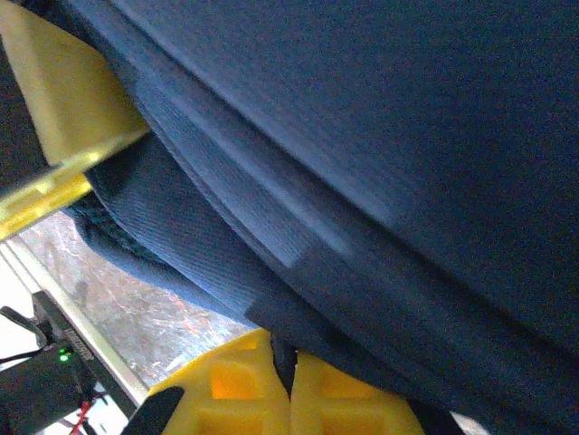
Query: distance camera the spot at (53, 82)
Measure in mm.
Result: 72 millimetres
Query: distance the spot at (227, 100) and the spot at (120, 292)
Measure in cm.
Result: 23.8 centimetres
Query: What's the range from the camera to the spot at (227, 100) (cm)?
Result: 6.2 centimetres
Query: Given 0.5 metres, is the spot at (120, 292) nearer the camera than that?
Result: Yes
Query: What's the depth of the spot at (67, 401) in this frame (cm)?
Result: 30.5 centimetres
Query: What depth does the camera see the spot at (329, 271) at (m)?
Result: 0.062 metres
